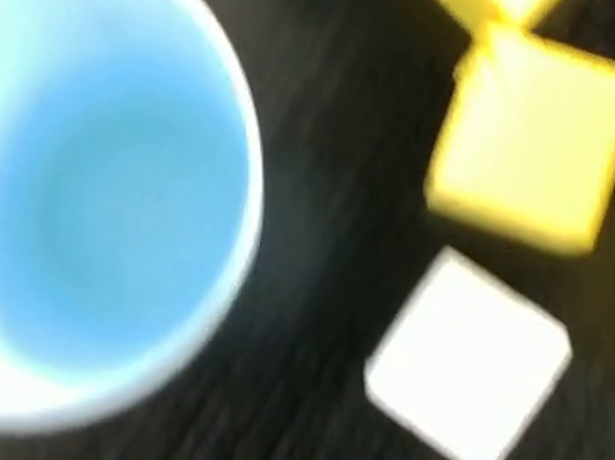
### Judge whether the spot at pixel (x=515, y=117) lies more than 170 mm away from the camera.
1) Yes
2) No
1

### The blue cup near (x=39, y=168) to the spot at pixel (x=515, y=117), how far?
1) 72 mm
2) 114 mm
2

### From the camera, how far is the blue cup near (x=39, y=168)?
1) 378 mm
2) 173 mm
3) 256 mm
3

### How far into the scene is the spot at pixel (x=84, y=450), counting from the camera?
1) 258 mm
2) 384 mm
1

### Distance of the spot at pixel (x=488, y=228) from the lens?
1) 254 mm
2) 441 mm
1

### Is it more than 100 mm from the camera to the spot at pixel (x=549, y=386)?
1) Yes
2) No
1

### How far is the spot at pixel (x=84, y=450) from the spot at pixel (x=488, y=228)?
1) 75 mm
2) 114 mm
3) 49 mm
4) 174 mm
2

